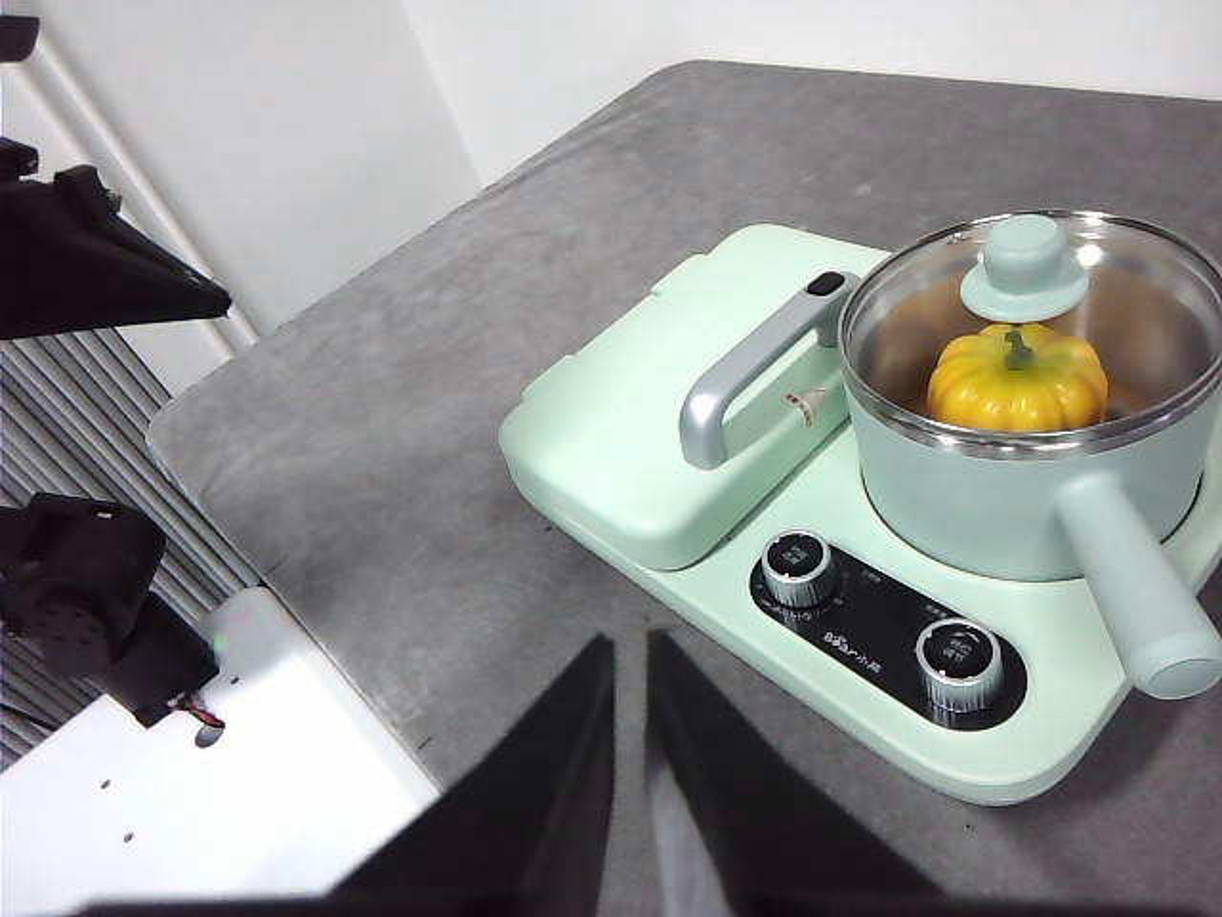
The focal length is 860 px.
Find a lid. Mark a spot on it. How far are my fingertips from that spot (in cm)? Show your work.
Where the fingertips would meet: pixel (633, 662), depth: about 12.3 cm
Lid: pixel (1003, 287), depth: about 35.5 cm
Ahead = object depth - fingertip depth = 35.5 - 12.3 = 23.2 cm
Right of the fingertips: about 15.4 cm
Down from the fingertips: about -9.9 cm
Straight-line distance = sqrt(ahead^2 + right^2 + down^2) = sqrt(23.2^2 + 15.4^2 + (-9.9)^2) = 29.6 cm
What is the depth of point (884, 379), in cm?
43.1
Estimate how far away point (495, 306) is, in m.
0.807
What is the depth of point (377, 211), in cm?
159.8
